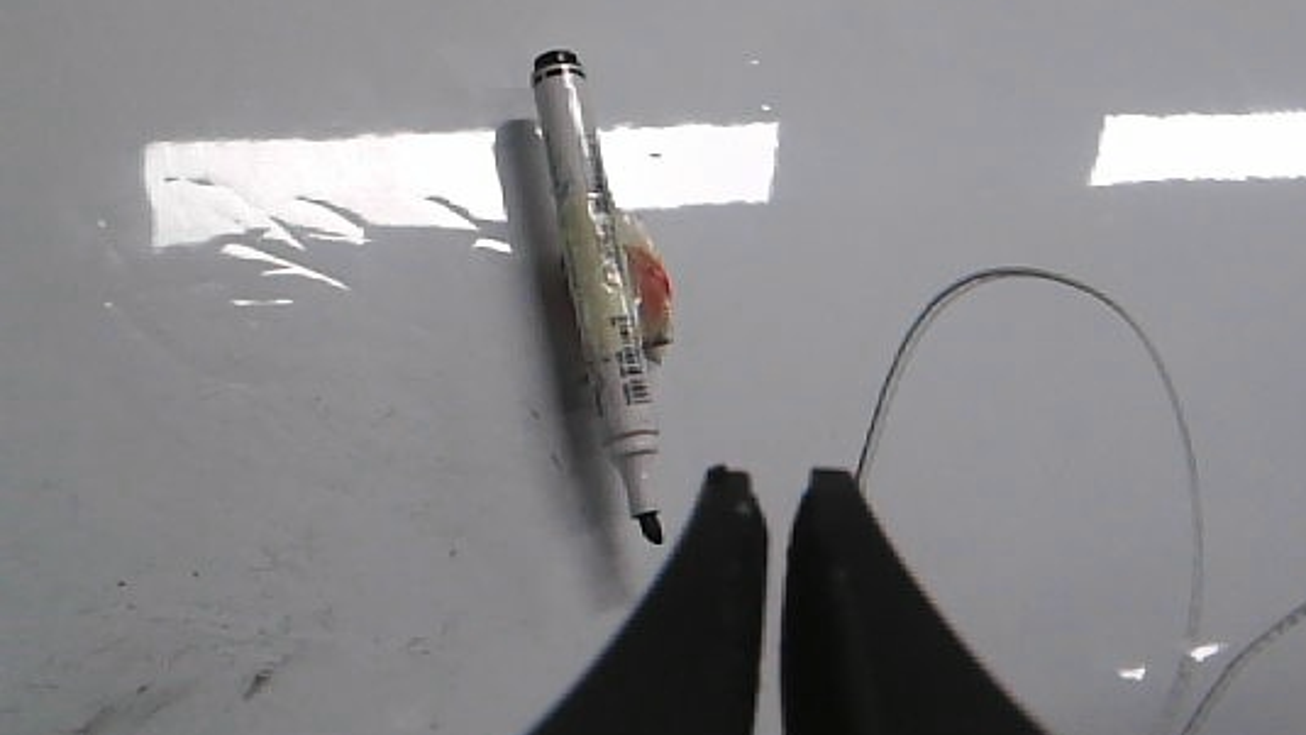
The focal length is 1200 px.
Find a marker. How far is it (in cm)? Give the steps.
Position in the image: (589, 228)
Opposite edges: (551, 51), (654, 544)
Apparent size = √((654 − 551)² + (544 − 51)²) = 504 px
Real size ≈ 13.9 cm
Distance = focal length × real size / apparent size = 1200 × 13.9 / 504 = 33.1 cm
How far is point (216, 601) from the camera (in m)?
0.264
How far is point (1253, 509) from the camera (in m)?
0.420
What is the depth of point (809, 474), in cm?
34.5
